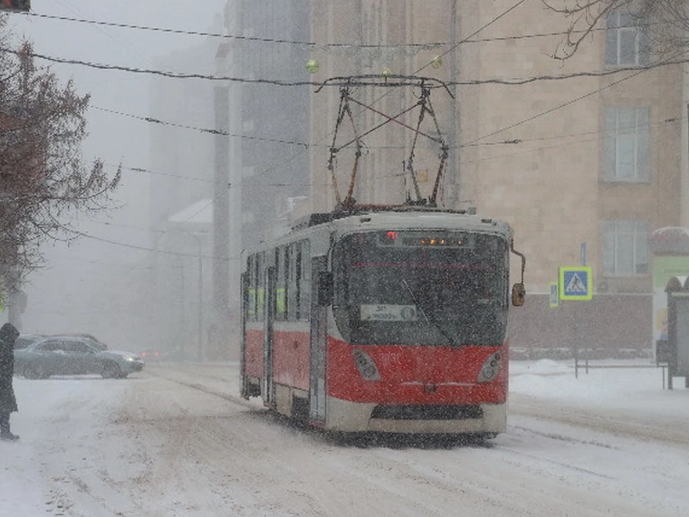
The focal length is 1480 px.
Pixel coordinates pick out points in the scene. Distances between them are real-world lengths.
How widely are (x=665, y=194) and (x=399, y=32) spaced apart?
660 inches

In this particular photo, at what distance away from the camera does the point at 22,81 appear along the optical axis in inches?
1120

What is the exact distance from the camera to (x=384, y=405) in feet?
59.2

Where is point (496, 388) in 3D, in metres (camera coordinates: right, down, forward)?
(1.88, 1.61, 18.30)

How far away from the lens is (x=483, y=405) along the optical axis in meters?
18.2

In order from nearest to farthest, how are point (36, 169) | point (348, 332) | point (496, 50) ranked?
point (348, 332) < point (36, 169) < point (496, 50)

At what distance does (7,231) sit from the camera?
75.3ft

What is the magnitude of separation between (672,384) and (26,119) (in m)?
18.5

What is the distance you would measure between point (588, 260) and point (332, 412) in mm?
40413

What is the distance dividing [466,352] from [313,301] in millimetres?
2346

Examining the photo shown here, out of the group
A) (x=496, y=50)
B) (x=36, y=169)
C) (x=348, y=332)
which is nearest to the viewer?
(x=348, y=332)

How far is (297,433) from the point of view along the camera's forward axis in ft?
67.6

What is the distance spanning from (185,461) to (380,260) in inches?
155

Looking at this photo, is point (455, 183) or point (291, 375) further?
point (455, 183)

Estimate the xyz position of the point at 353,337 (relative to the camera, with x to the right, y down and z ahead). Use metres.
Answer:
(0.11, 0.97, 18.26)

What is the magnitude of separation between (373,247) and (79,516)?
25.1 ft

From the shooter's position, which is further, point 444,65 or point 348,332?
point 444,65

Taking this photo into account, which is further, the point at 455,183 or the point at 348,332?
the point at 455,183

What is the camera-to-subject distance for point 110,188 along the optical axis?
32525 millimetres

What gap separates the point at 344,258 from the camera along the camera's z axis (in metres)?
18.6

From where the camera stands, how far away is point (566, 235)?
5665 centimetres

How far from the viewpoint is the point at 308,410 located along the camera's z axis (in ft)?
65.7

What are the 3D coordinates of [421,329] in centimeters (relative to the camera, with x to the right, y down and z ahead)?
(95, 87, 1833)
